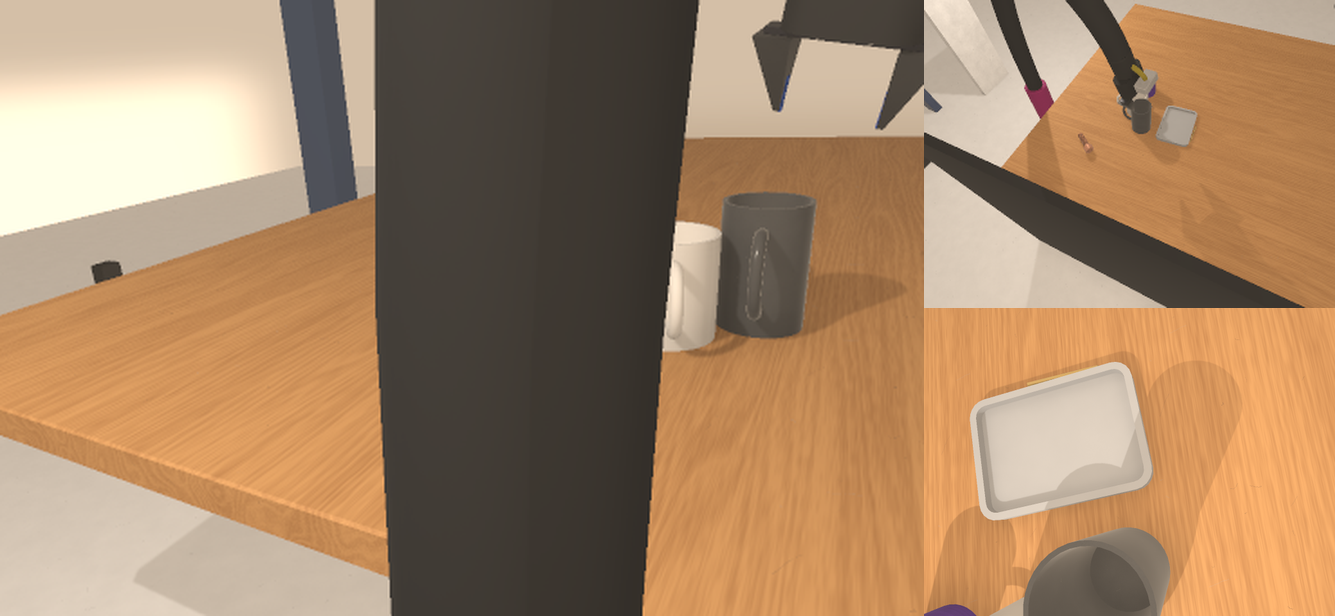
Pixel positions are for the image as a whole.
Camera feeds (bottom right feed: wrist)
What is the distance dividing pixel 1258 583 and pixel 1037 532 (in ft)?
0.628

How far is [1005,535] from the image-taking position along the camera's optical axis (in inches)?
11.25

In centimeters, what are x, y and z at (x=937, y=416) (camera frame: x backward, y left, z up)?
(-31.9, 20.1, 4.7)

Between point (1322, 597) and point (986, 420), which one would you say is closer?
point (1322, 597)

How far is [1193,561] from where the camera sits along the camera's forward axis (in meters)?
0.251

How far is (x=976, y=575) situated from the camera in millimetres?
285

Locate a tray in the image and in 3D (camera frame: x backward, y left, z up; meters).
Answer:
[1060,443], at (-0.286, 0.064, 0.017)

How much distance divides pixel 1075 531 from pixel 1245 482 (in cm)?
15.2

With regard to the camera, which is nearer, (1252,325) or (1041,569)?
(1041,569)

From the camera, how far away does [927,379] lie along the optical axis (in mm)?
329

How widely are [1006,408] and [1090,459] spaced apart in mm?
102

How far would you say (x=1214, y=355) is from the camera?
10.77 inches

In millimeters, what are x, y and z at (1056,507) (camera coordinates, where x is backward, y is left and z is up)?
(-269, 65, -40)

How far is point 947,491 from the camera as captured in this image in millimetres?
304

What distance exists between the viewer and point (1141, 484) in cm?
25.7

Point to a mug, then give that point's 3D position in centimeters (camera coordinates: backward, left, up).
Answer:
(1101, 578), at (-25.9, 2.4, -9.8)

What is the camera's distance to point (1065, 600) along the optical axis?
205 millimetres

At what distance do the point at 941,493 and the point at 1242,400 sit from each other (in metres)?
0.300

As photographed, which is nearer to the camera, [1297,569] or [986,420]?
[1297,569]
